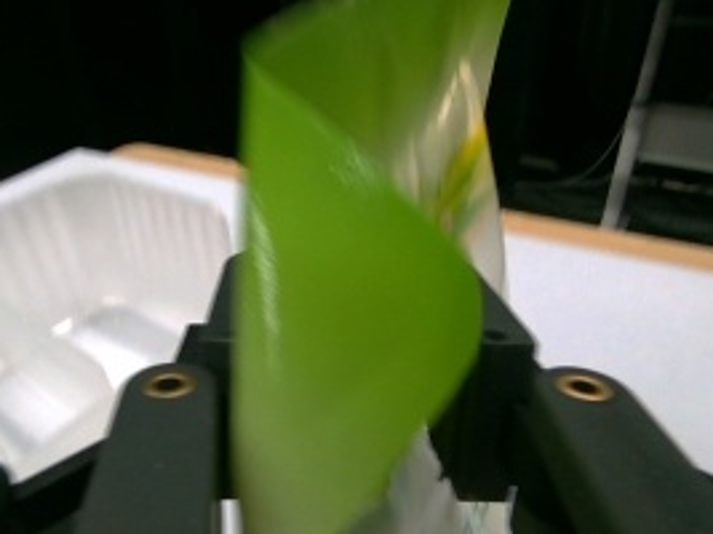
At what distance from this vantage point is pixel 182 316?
1.132 feet

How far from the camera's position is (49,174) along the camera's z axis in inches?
22.43

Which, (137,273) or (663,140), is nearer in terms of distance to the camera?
(137,273)

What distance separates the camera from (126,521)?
49mm

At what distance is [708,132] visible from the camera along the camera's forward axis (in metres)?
1.477

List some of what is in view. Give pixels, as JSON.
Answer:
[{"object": "pouch", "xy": [356, 287]}]

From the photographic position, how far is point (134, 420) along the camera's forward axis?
63mm

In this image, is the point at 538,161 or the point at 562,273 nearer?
the point at 562,273

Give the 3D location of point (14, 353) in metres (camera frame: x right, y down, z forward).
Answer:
(-0.198, 0.050, 0.315)

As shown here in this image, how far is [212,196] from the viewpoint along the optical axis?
51.3 cm

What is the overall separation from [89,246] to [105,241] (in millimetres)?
10

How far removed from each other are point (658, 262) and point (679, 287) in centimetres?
2.8

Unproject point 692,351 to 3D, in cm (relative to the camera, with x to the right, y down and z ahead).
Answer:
(17.7, 4.5, 32.7)

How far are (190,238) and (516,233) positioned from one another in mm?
240

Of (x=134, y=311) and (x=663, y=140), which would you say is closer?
(x=134, y=311)

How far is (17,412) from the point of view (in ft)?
0.946

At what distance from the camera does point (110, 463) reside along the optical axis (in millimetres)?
56

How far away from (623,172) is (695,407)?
1.399m
